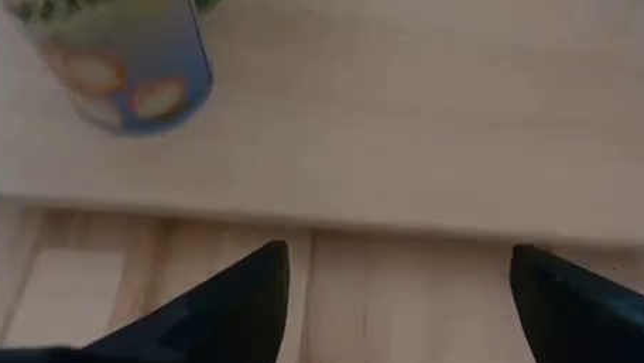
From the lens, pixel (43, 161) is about 0.213 meters away.
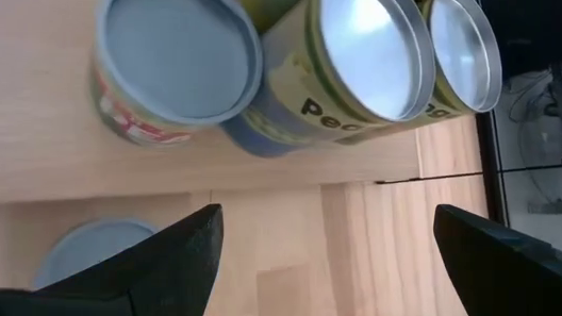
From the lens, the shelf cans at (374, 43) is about 0.142 meters away.
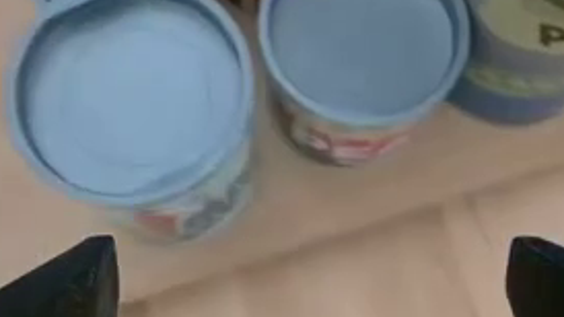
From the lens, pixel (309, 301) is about 0.283 meters away.
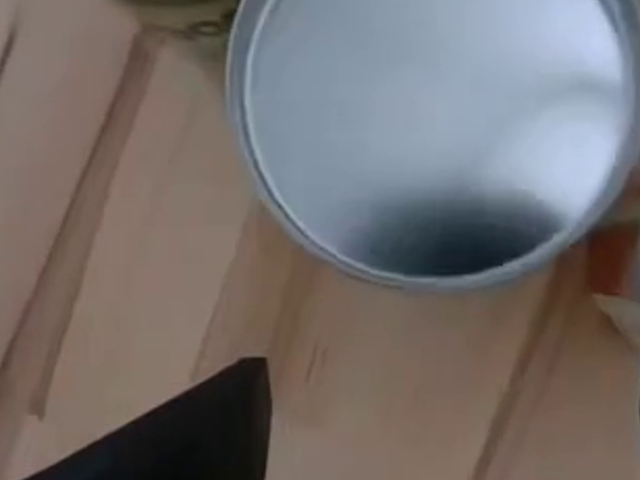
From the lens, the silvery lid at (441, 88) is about 0.128 meters away.
